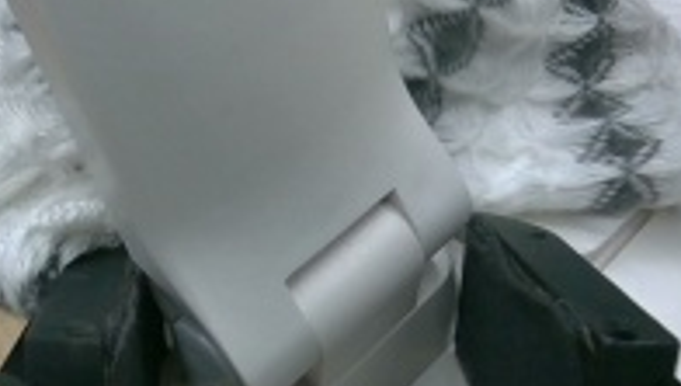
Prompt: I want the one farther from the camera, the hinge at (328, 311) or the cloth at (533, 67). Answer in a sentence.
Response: The cloth is further away.

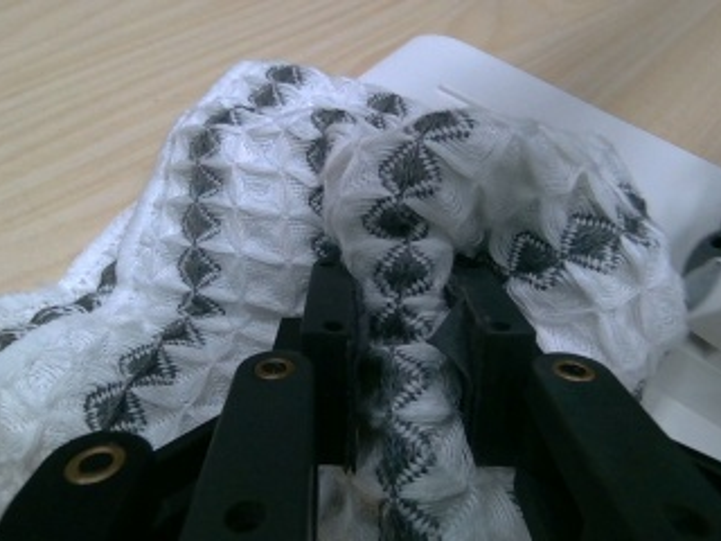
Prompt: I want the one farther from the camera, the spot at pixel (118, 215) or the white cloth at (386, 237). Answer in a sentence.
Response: The spot at pixel (118, 215) is further away.

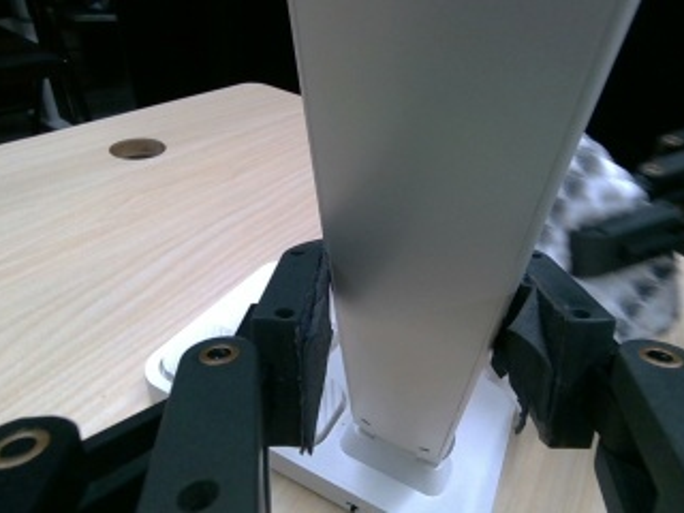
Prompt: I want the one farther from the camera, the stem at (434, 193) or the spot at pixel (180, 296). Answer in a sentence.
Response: The spot at pixel (180, 296) is further away.

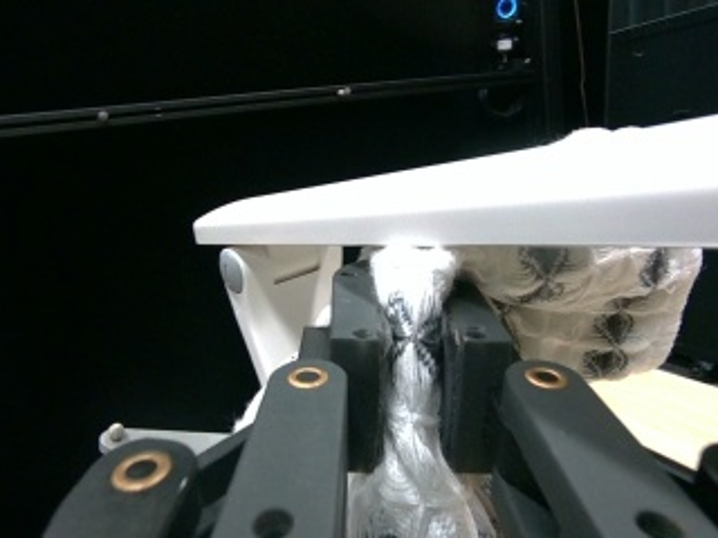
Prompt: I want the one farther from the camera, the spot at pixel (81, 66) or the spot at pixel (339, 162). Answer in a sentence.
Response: The spot at pixel (339, 162) is further away.

